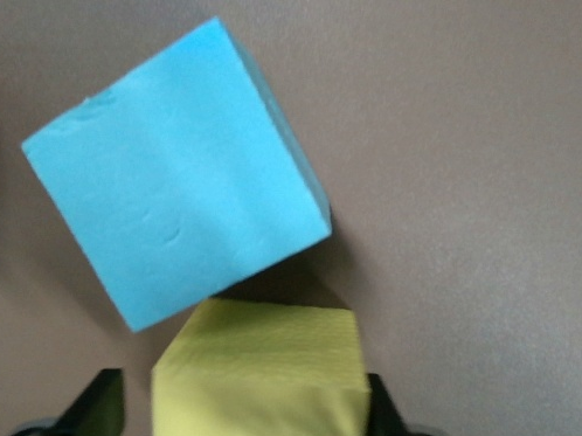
Query: What's farther from the viewpoint: the light blue block at 175,172 or the spot at 567,136?
Result: the spot at 567,136
Query: closest to cam between the spot at 111,48 and the spot at 242,264?
Result: the spot at 242,264
Query: Of the two, the spot at 139,75 and the spot at 286,340, which one is farther back?
Result: the spot at 286,340
Query: Which is at less depth: the spot at 109,195 or the spot at 473,180?
Result: the spot at 109,195
Query: Judging from the image, how far is the spot at 111,48 from the light blue block at 175,172?
Result: 84 millimetres
